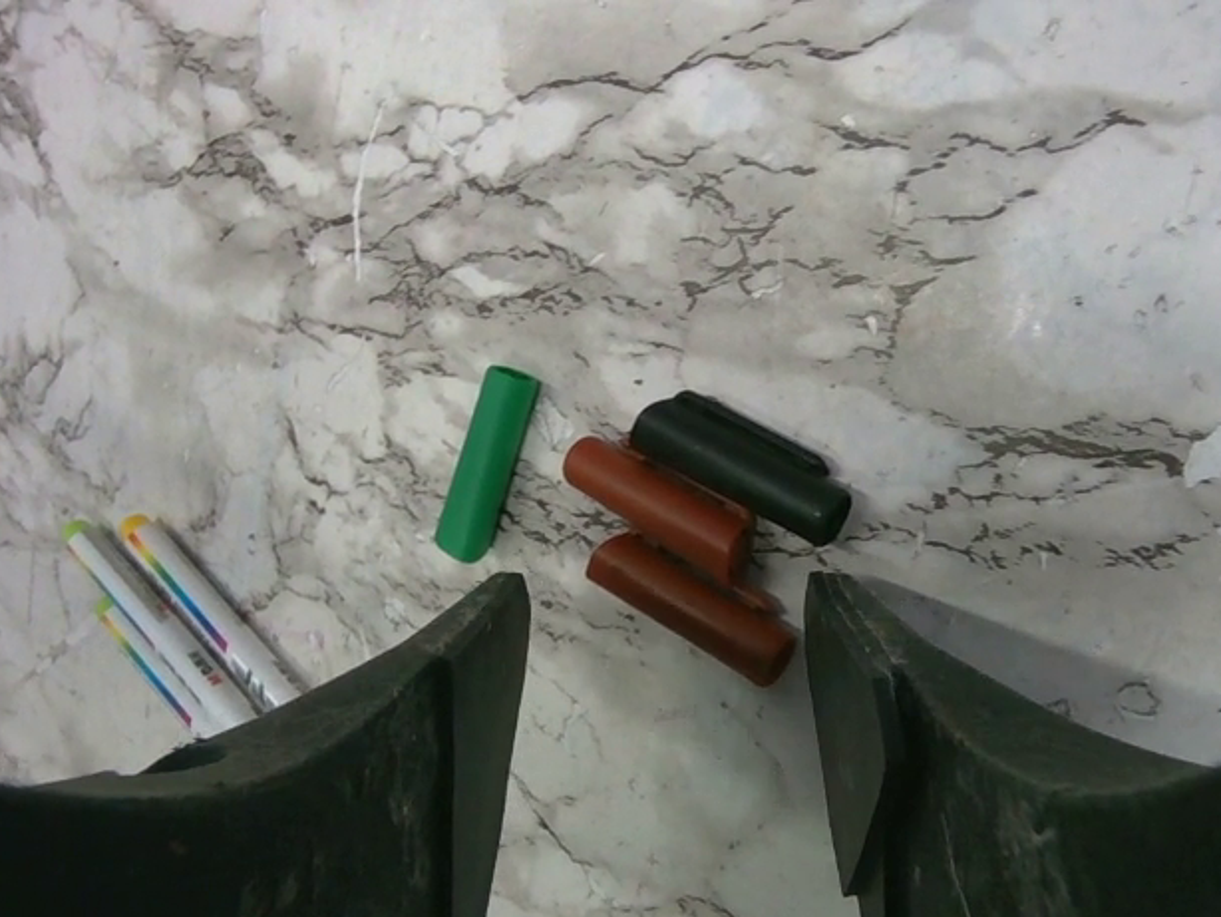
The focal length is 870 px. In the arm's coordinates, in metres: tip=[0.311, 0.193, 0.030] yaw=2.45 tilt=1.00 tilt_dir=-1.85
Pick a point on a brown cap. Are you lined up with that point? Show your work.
Brown cap: at (740, 635)
Spot straight below the gripper: (697, 584)
Error right in the image ≈ 0.008 m
Error up in the image ≈ -0.009 m
Image right, in the arm's axes = (cos(yaw), sin(yaw)) = (cos(2.45), sin(2.45)) = (-0.770, 0.638)
Image up, in the arm's axes = (-sin(yaw), cos(yaw)) = (-0.638, -0.770)
Move = error right · image right + error up · image up = 0.008 · (-0.770, 0.638) + (-0.009) · (-0.638, -0.770) = (0.000, 0.012) m
New position = tip + move = (0.311, 0.193) + (0.000, 0.012) = (0.311, 0.205) m
Distance to move = √(0.000² + 0.012²) = 0.012 m
Lined up (within 0.02 m)? 0.012 < 0.02, so yes
